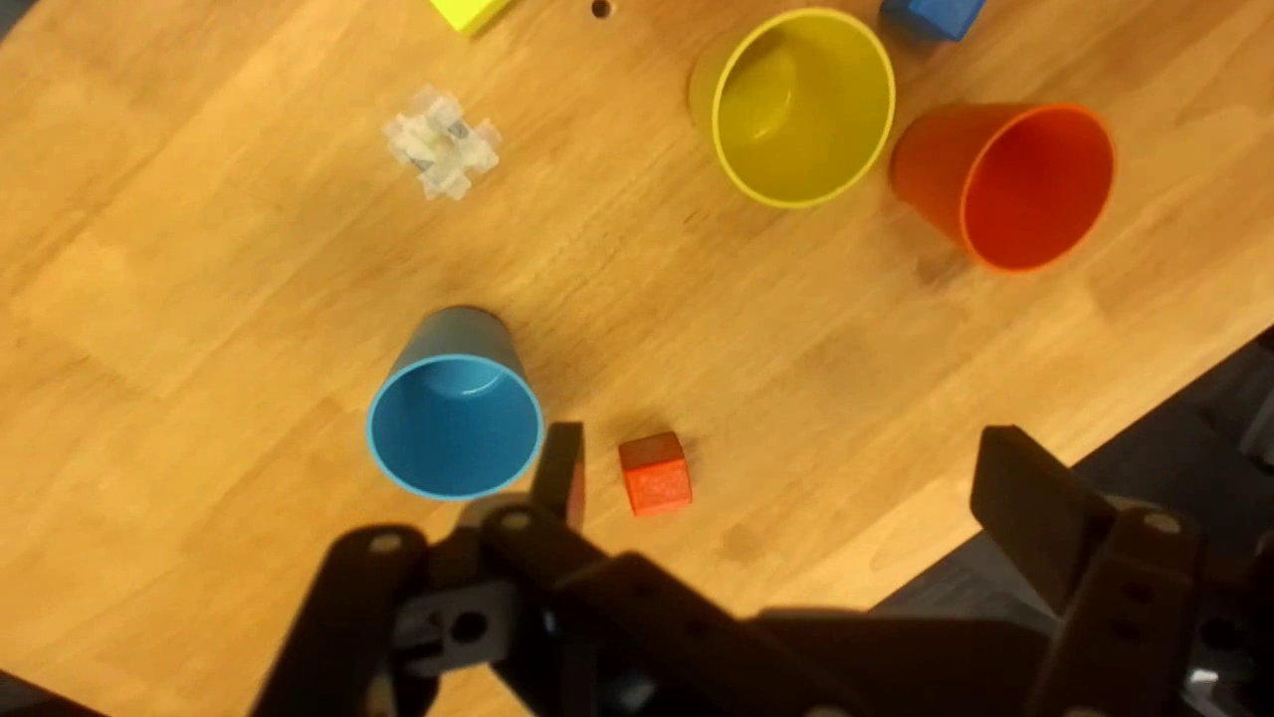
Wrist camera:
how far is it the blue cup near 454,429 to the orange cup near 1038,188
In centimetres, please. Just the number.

32.7

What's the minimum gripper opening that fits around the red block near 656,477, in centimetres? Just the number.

3.8

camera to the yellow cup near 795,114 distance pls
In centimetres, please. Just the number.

36.6

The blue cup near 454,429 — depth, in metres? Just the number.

0.386

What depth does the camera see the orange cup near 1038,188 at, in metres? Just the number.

0.374

